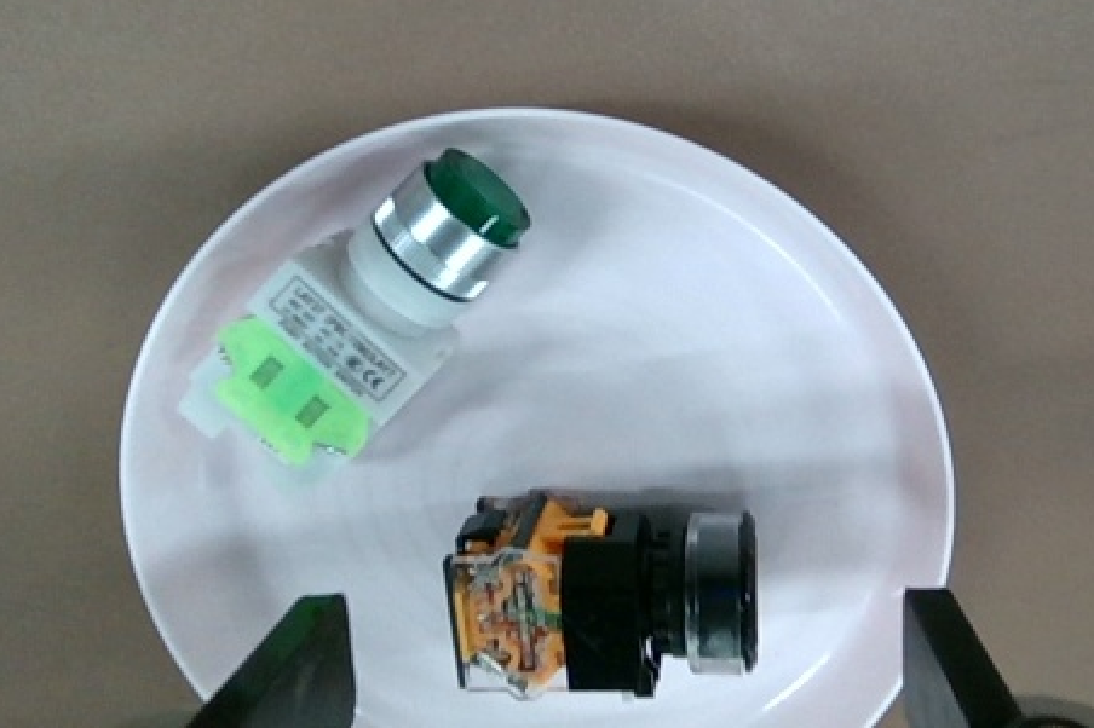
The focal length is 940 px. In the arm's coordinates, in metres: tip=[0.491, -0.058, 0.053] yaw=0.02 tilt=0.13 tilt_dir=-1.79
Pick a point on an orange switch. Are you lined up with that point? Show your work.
Orange switch: pixel (596, 596)
Going straight down, the gripper lands at: (646, 459)
Gap right in the picture ≈ -0.009 m
Gap up in the picture ≈ -0.017 m
Picture right, in the arm's axes = (cos(yaw), sin(yaw)) = (cos(0.02), sin(0.02)) = (1.000, 0.020)
Picture up, in the arm's axes = (-sin(yaw), cos(yaw)) = (-0.020, 1.000)
Move = gap right × picture right + gap up × picture up = -0.009 × (1.000, 0.020) + (-0.017) × (-0.020, 1.000) = (-0.009, -0.017) m
Goal = tip + move = (0.491, -0.058) + (-0.009, -0.017) = (0.482, -0.075) m
Length of the move = √((-0.009)² + (-0.017)²) = 0.019 m
Lined up (within 0.02 m)? 0.019 < 0.02, so yes
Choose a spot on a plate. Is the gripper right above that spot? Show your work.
Plate: pixel (707, 310)
Going straight down, the gripper lands at: (646, 459)
Gap right in the picture ≈ 0.015 m
Gap up in the picture ≈ 0.038 m
Picture right, in the arm's axes = (cos(yaw), sin(yaw)) = (cos(0.02), sin(0.02)) = (1.000, 0.020)
Picture up, in the arm's axes = (-sin(yaw), cos(yaw)) = (-0.020, 1.000)
Move = gap right × picture right + gap up × picture up = 0.015 × (1.000, 0.020) + 0.038 × (-0.020, 1.000) = (0.014, 0.038) m
Goal = tip + move = (0.491, -0.058) + (0.014, 0.038) = (0.505, -0.020) m
Length of the move = √(0.014² + 0.038²) = 0.040 m
Lined up (within 0.02 m)? 0.040 ≥ 0.02, so no
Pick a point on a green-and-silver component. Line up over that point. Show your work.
Green-and-silver component: pixel (366, 325)
Going straight down, the gripper lands at: (646, 459)
Gap right in the picture ≈ -0.052 m
Gap up in the picture ≈ 0.043 m
Picture right, in the arm's axes = (cos(yaw), sin(yaw)) = (cos(0.02), sin(0.02)) = (1.000, 0.020)
Picture up, in the arm's axes = (-sin(yaw), cos(yaw)) = (-0.020, 1.000)
Move = gap right × picture right + gap up × picture up = -0.052 × (1.000, 0.020) + 0.043 × (-0.020, 1.000) = (-0.053, 0.042) m
Goal = tip + move = (0.491, -0.058) + (-0.053, 0.042) = (0.438, -0.016) m
Length of the move = √((-0.053)² + 0.042²) = 0.068 m
Lined up to begin with (within 0.02 m)? 0.068 ≥ 0.02, so no
